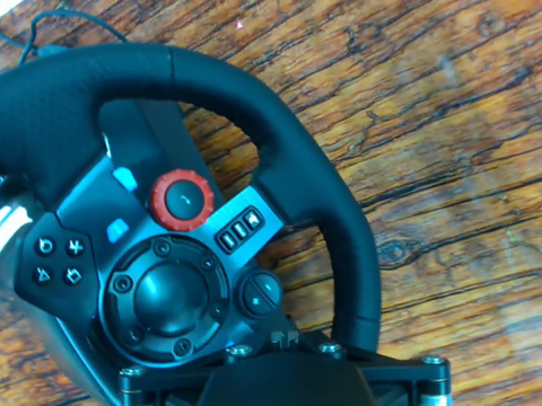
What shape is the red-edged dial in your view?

Round, with a ridged edge

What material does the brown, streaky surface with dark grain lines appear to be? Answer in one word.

Wood

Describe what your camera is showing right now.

A black gaming steering wheel with buttons and a red dial sits on a brown wood-grain surface, with part of a black gripper at the bottom edge.

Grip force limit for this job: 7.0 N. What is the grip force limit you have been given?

7.0 N

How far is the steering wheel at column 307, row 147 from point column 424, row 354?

237 millimeters.

